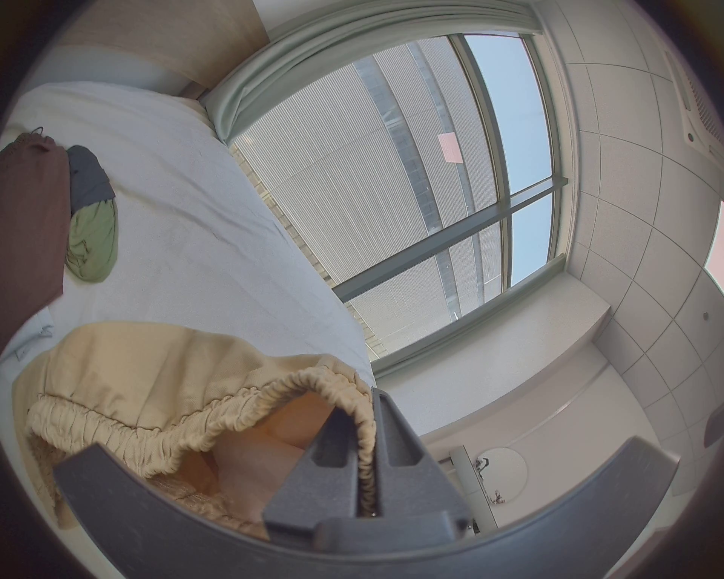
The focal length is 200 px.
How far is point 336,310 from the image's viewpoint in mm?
1288

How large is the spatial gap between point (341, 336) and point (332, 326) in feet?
0.33

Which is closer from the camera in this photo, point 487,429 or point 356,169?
point 356,169

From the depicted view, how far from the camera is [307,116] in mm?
845

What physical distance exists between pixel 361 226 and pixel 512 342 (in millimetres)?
1845

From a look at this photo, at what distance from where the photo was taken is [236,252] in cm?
56.4

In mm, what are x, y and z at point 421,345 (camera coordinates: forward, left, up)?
(1910, -607, -567)

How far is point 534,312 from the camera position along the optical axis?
169.0cm

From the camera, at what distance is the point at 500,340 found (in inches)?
67.22

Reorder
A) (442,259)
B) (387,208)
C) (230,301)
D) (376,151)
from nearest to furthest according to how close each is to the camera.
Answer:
1. (230,301)
2. (376,151)
3. (387,208)
4. (442,259)

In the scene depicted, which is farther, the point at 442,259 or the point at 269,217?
the point at 442,259

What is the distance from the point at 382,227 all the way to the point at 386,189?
0.905ft

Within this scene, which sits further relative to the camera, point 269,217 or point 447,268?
point 447,268

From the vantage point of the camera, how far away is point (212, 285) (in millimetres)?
413

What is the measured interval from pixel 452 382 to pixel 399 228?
1.51m

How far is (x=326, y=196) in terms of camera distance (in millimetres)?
1171

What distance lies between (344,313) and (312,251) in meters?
0.51

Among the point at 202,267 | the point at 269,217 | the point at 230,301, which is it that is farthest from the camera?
the point at 269,217

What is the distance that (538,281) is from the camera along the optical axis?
5.922 ft

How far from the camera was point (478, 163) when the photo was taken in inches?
47.21

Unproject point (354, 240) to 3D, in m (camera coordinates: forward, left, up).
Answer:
(1.404, 0.054, 0.359)

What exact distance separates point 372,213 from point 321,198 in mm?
368

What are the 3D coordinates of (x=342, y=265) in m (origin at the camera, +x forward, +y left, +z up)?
(1.512, 0.148, 0.188)
